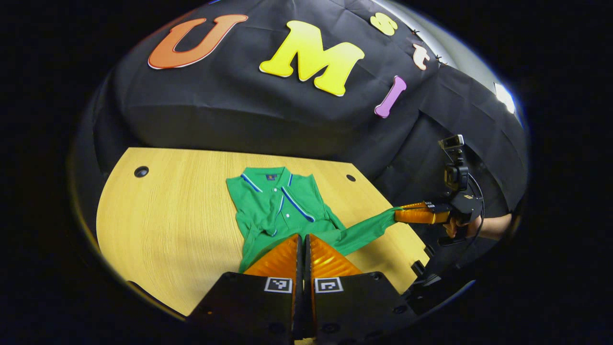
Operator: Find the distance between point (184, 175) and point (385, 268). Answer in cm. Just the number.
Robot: 65
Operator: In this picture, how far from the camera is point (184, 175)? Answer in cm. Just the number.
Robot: 34
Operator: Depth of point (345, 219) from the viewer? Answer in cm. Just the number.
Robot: 43
